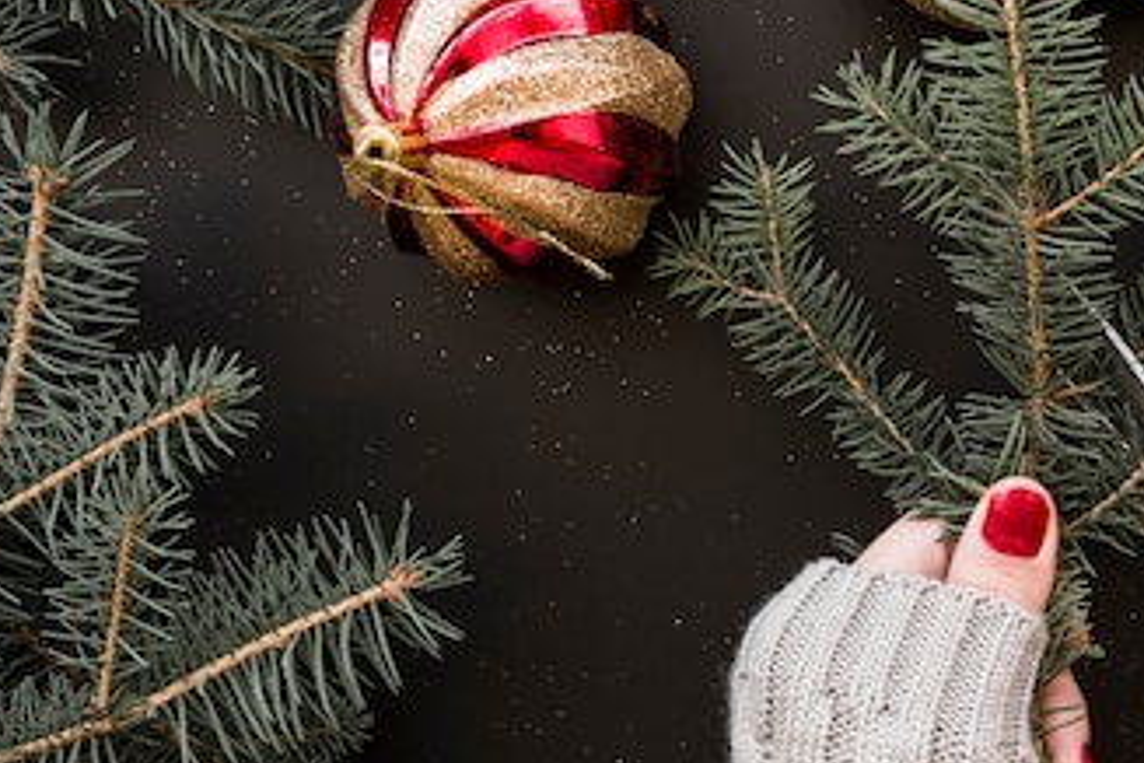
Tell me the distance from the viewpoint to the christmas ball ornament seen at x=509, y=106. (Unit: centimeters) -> That's 61.4 cm.
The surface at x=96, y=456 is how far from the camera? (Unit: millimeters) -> About 612 mm.
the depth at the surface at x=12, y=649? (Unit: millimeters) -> Close to 648 mm.
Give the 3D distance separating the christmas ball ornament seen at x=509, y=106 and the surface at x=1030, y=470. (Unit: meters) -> They're about 0.127 m apart.
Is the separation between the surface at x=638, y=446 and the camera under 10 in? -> no
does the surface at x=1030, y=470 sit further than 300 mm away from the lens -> yes
